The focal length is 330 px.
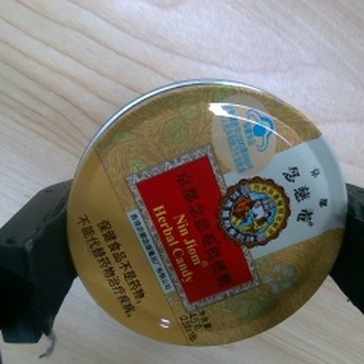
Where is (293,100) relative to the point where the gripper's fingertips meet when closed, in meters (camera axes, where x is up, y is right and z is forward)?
(0.041, 0.041, 0.028)

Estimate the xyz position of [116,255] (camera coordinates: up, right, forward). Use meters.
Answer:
(-0.016, -0.015, 0.072)

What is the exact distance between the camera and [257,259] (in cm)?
7.4

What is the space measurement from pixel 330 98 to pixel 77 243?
0.397 ft

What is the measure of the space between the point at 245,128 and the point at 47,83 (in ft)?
0.34

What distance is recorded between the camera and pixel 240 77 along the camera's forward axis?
0.453 ft

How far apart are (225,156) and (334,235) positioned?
32 mm

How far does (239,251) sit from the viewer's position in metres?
0.07

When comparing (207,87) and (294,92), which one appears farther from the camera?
(294,92)

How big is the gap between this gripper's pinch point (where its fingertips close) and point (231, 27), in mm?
73

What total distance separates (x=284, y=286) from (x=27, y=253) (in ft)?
0.18

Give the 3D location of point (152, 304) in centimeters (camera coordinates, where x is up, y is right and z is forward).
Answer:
(-2.8, -0.7, 7.6)

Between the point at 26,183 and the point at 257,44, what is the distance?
0.377 ft

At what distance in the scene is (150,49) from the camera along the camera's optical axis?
5.27 inches

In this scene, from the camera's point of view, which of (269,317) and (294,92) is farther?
(294,92)

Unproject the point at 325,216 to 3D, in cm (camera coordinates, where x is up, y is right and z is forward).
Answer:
(-0.7, 3.1, 7.3)

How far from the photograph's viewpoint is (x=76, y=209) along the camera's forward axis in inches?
2.75

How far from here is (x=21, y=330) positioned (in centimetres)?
6.7

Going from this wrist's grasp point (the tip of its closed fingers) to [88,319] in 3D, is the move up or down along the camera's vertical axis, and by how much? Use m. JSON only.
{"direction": "down", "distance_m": 0.061}

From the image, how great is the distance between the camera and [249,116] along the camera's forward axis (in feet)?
0.21

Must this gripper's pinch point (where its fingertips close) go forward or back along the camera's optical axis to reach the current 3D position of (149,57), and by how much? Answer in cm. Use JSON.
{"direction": "forward", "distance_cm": 2.2}

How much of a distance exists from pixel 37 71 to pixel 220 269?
4.40 inches

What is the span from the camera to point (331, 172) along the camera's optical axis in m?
0.07

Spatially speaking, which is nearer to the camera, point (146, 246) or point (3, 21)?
point (146, 246)

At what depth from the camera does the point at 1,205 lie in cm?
14.6
